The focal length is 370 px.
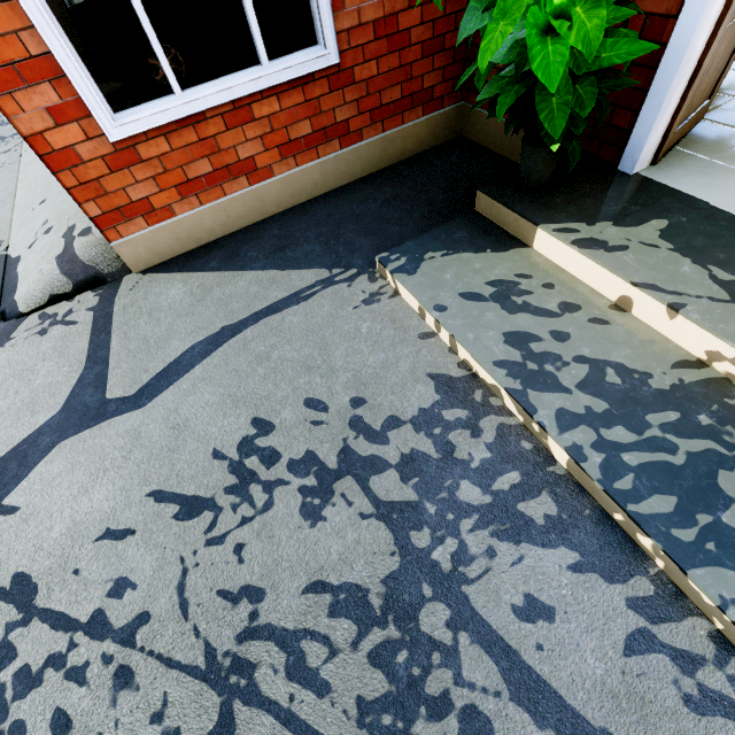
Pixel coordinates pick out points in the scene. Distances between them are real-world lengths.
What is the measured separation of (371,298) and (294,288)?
2.28ft

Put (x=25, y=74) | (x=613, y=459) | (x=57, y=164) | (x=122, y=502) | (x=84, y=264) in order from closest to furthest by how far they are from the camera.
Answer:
(x=613, y=459) < (x=122, y=502) < (x=25, y=74) < (x=57, y=164) < (x=84, y=264)

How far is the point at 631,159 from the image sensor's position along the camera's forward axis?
9.16ft

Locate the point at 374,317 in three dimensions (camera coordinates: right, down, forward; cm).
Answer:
(6, -38, 282)

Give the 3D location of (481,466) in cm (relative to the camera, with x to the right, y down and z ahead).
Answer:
(64, 55, 205)

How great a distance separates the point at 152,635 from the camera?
179cm

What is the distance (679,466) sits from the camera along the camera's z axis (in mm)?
1771

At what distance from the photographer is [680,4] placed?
2188 millimetres

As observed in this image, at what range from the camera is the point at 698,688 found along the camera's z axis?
1.44 meters

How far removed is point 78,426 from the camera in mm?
2602

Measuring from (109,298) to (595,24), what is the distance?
12.9 ft

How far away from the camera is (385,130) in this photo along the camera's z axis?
384 centimetres

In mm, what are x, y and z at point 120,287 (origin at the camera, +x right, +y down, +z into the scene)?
(-2356, -760, 3498)

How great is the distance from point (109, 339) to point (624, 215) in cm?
409

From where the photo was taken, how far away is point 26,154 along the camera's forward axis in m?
5.82

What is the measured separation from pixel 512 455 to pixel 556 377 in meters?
0.53

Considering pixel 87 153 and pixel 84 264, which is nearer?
pixel 87 153

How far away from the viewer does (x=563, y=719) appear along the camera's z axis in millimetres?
1438

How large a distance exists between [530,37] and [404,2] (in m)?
2.31

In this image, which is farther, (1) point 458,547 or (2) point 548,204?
(2) point 548,204

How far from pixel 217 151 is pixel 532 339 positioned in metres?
3.07

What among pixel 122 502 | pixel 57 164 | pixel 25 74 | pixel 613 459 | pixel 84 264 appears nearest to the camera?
pixel 613 459

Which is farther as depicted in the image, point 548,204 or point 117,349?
point 117,349
